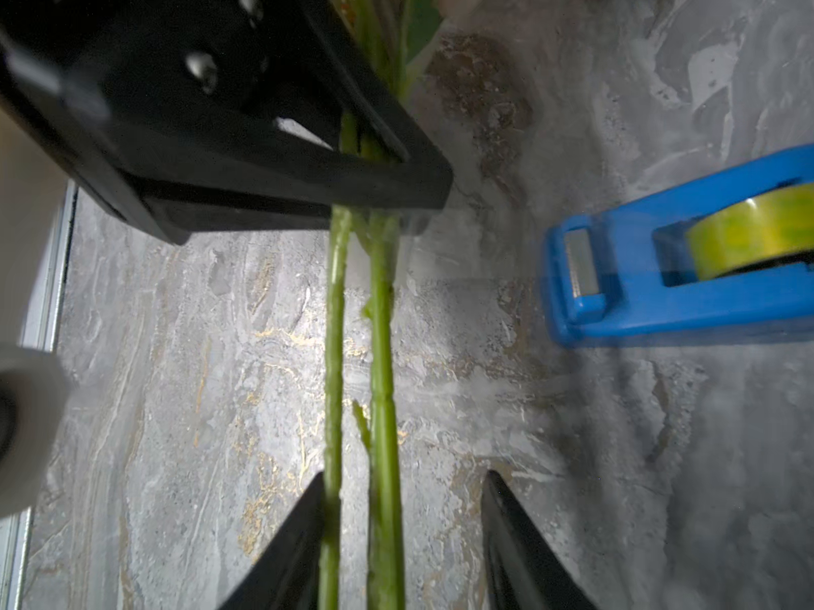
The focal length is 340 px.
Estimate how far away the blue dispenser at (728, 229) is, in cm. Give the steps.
Actual size ≈ 5.3 cm
Edges: (720, 172), (743, 324)
Apparent size = √((743 − 720)² + (324 − 172)²) = 154 px
Distance from the camera = focal length × actual size / apparent size = 340 × 5.3 / 154 = 11.7 cm
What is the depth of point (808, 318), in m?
0.110
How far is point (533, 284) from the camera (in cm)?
17.5
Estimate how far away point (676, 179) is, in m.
0.165
